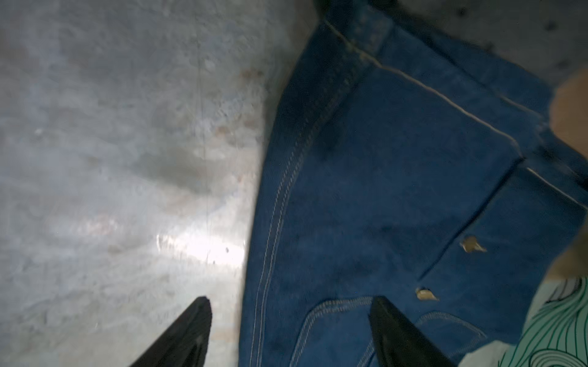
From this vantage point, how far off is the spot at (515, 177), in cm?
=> 18.5 centimetres.
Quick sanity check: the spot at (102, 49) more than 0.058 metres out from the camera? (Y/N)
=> Y.
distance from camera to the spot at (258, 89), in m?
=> 0.120 metres.
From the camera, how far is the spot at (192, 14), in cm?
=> 10.0 centimetres.
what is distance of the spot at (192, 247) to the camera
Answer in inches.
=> 5.5 inches.
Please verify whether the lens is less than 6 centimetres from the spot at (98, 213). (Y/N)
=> N.
